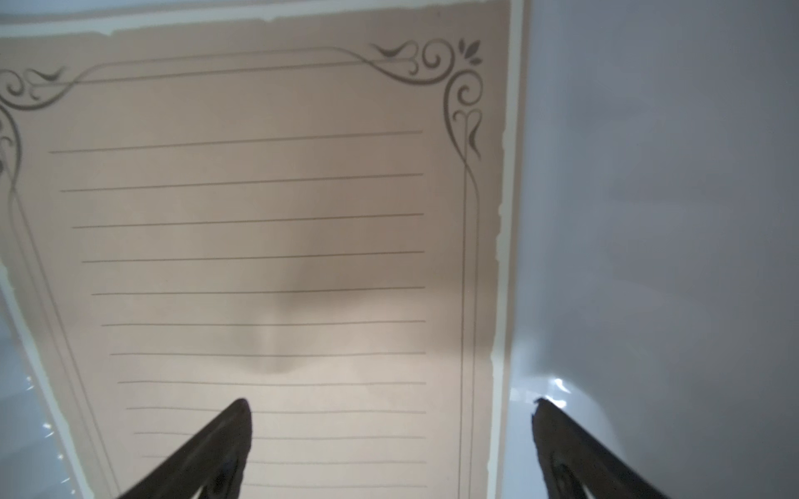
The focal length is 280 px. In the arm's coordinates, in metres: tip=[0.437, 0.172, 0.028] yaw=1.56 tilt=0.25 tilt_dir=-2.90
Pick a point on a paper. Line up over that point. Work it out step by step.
Paper: pixel (251, 179)
Spot straight below the gripper: (394, 384)
Offset right in the picture ≈ -0.049 m
Offset up in the picture ≈ 0.071 m
Picture right, in the arm's axes = (cos(yaw), sin(yaw)) = (cos(1.56), sin(1.56)) = (0.011, 1.000)
Picture up, in the arm's axes = (-sin(yaw), cos(yaw)) = (-1.000, 0.011)
Move = offset right * picture right + offset up * picture up = -0.049 * (0.011, 1.000) + 0.071 * (-1.000, 0.011) = (-0.072, -0.048) m
Goal = tip + move = (0.437, 0.172) + (-0.072, -0.048) = (0.365, 0.124) m
Distance to move = sqrt((-0.072)^2 + (-0.048)^2) = 0.087 m
Lined up before moving (within 0.02 m)? 0.087 >= 0.02, so no
